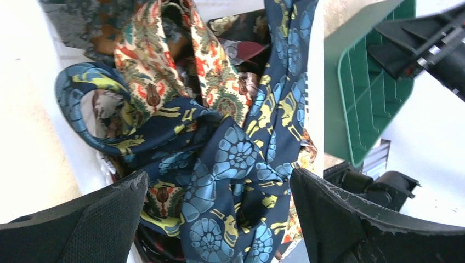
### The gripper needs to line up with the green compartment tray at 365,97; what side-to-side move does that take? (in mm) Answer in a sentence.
The arm's lateral step to align the jaws with the green compartment tray at 365,97 is 264 mm right.

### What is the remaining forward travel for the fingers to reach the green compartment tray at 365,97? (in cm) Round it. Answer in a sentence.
Projected onto the approach axis, the distance from the fingertips to the green compartment tray at 365,97 comes to 28 cm.

